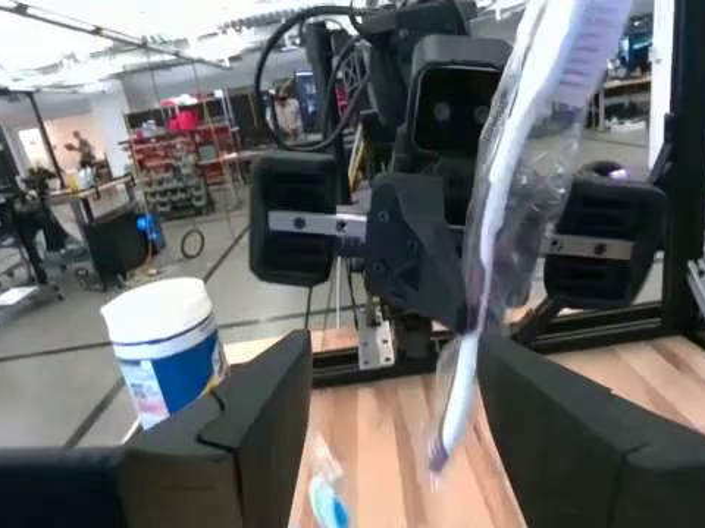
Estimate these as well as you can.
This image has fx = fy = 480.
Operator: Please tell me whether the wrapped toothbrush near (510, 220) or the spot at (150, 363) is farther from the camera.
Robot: spot at (150, 363)
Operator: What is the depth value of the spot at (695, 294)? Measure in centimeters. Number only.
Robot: 61.0
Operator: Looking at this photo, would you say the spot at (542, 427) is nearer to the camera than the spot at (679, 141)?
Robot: Yes.
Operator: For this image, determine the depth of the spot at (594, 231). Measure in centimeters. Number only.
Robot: 22.9
